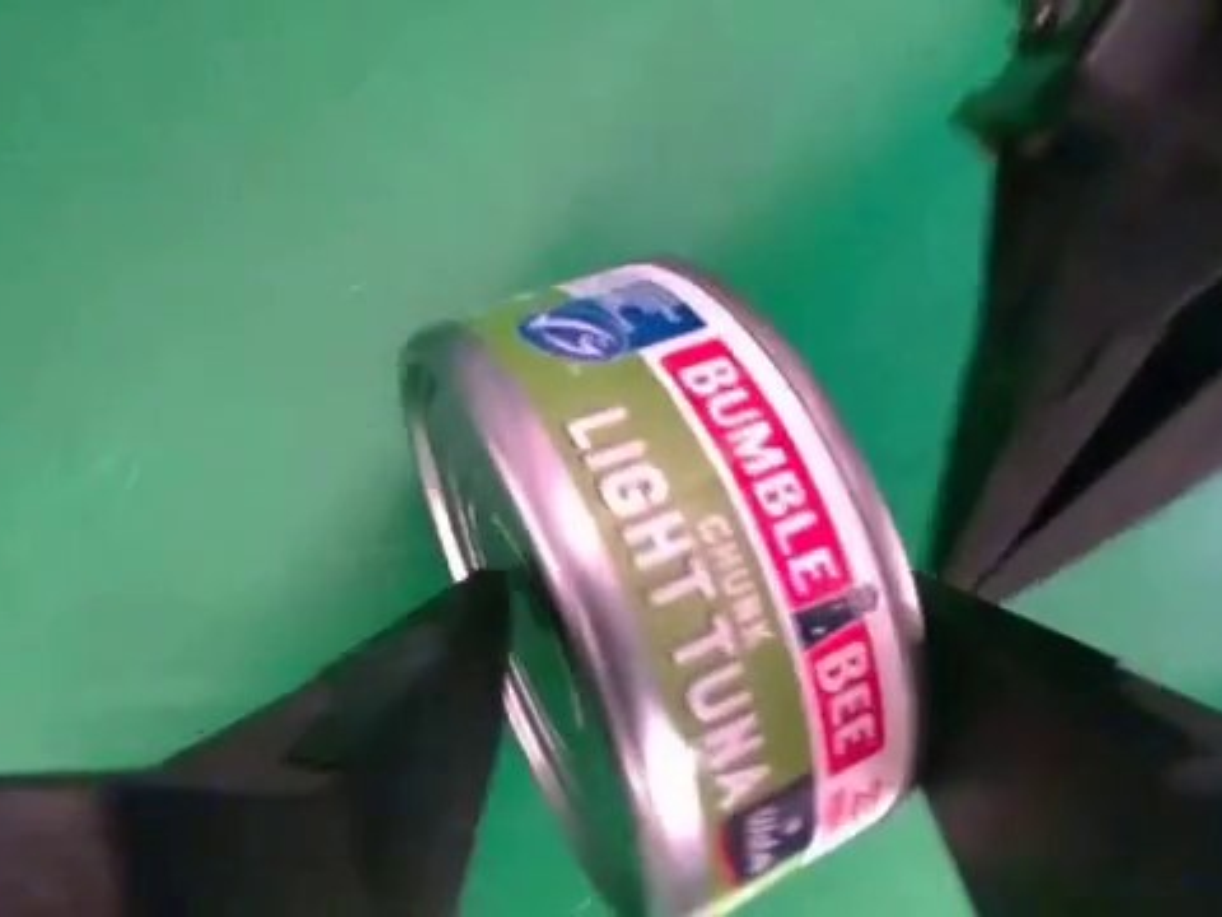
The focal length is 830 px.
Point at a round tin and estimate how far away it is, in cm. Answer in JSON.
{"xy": [642, 469], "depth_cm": 7.8}
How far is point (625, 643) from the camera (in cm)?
7.4
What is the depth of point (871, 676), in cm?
8.2
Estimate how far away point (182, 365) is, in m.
0.146
